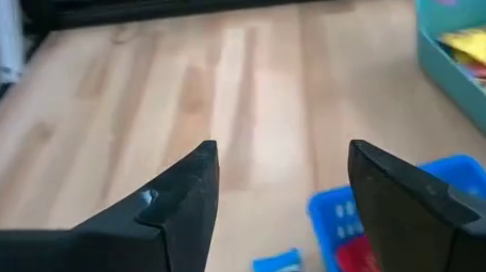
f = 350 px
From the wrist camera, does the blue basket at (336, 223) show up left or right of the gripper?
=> right
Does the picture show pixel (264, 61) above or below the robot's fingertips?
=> above
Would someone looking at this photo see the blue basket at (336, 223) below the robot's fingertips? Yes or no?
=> yes
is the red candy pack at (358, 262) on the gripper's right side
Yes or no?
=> yes
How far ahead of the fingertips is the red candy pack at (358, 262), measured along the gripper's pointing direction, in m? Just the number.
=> 0.078
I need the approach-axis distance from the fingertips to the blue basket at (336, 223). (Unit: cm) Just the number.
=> 9.6
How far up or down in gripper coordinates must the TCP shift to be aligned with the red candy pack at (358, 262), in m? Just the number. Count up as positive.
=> -0.123
